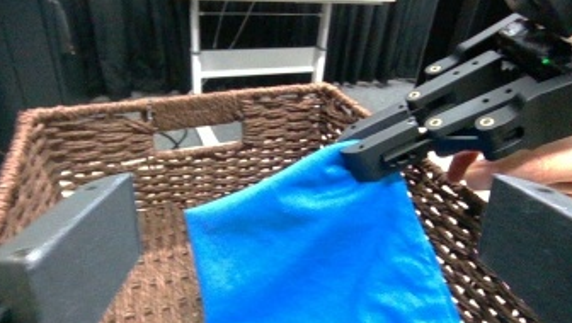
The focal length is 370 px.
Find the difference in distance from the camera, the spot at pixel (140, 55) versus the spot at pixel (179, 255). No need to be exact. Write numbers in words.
Six feet.

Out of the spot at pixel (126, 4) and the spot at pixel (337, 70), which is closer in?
The spot at pixel (126, 4).

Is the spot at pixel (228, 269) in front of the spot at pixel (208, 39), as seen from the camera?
Yes.

